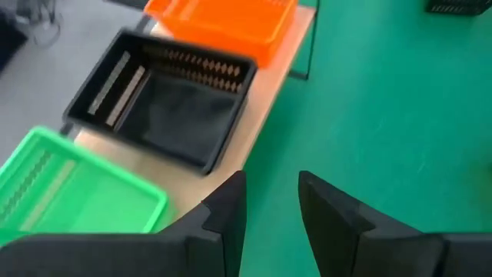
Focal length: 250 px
Question: To keep away from the black basket at column 159, row 98, should the gripper head left or head right?
Answer: right

Question: In image coordinates, is the black basket at column 159, row 98 located right or left of the green basket at column 69, row 193?
Answer: right

Question: Up or down in the image: which way must the green basket at column 69, row 193 move to reach the black basket at column 159, row 98?
Answer: up

